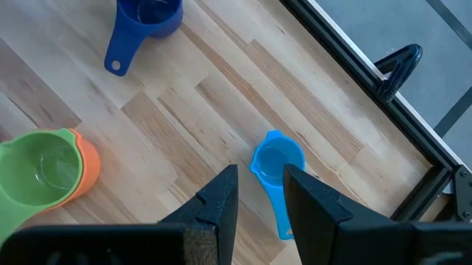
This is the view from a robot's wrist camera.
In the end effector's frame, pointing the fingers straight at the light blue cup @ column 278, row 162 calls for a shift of 3.7 cm to the right and 8.8 cm down.
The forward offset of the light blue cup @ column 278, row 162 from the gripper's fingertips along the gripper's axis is 18.4 cm.
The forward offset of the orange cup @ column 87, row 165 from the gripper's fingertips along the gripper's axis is 13.5 cm.
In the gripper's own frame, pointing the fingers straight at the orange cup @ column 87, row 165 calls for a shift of 17.9 cm to the left and 6.8 cm down.
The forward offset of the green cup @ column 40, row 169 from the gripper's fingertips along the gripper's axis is 15.5 cm.
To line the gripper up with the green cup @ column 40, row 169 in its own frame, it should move 25.1 cm to the left and 8.4 cm down.
